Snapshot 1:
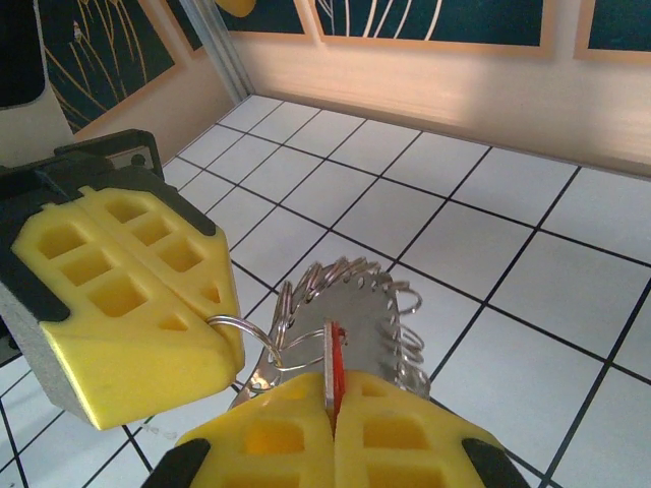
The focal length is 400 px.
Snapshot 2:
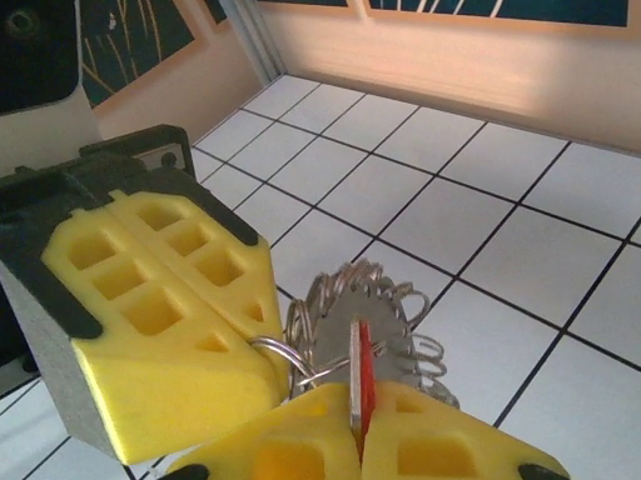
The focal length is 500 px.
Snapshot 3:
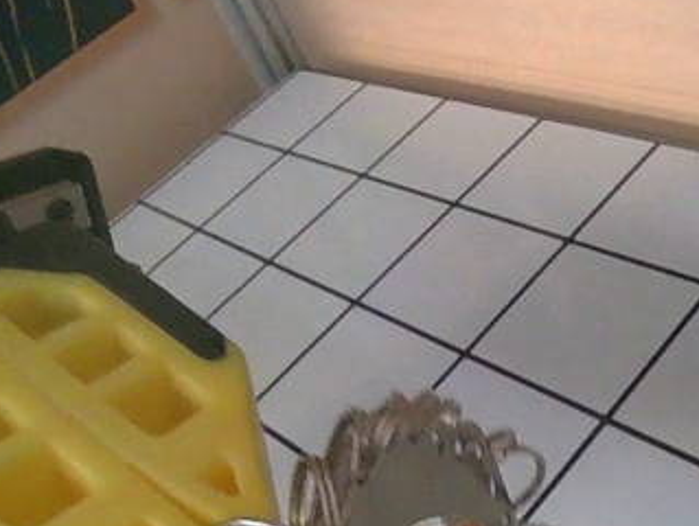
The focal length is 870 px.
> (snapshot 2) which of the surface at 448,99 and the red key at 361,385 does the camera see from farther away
Looks like the surface at 448,99.
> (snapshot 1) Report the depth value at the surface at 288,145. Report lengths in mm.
I'd say 636 mm.
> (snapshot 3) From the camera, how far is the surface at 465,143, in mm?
645 mm or so.
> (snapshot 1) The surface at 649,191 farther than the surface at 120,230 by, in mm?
It's 272 mm deeper.
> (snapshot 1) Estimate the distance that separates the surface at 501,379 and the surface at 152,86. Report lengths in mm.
Close to 723 mm.
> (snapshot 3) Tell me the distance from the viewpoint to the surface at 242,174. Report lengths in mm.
Roughly 749 mm from the viewpoint.
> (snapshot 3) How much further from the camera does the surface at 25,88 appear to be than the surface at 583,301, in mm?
291 mm farther.
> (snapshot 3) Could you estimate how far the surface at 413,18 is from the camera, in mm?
Its depth is about 710 mm.
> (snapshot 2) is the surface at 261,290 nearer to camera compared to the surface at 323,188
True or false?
true
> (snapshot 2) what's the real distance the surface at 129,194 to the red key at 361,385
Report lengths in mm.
Estimated: 84 mm.
